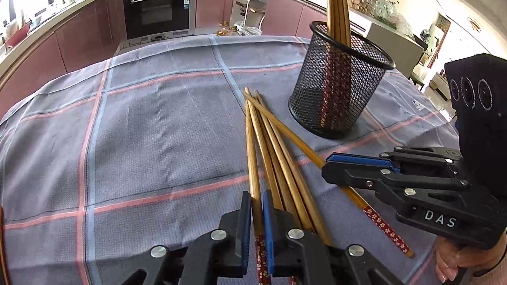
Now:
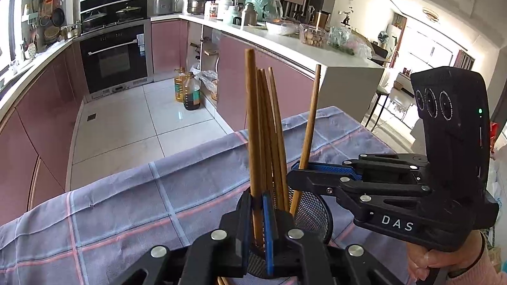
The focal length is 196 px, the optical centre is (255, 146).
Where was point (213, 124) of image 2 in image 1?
hidden
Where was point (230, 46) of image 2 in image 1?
[278, 4]
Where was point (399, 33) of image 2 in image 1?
[442, 35]
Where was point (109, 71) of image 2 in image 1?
[150, 20]
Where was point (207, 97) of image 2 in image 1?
hidden
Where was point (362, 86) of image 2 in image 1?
[401, 57]
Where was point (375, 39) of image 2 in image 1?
[417, 35]
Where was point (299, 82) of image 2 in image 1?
hidden
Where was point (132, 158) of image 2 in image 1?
hidden
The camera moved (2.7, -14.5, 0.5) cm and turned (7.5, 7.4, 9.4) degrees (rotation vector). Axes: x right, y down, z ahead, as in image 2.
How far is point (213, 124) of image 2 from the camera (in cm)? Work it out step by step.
Match in image 1: hidden, so can't triangulate
Depth ≈ 152.4 cm
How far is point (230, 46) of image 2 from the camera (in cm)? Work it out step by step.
Match in image 1: (278, 4)
Lens distortion: too large to triangulate
Depth ≈ 101.9 cm
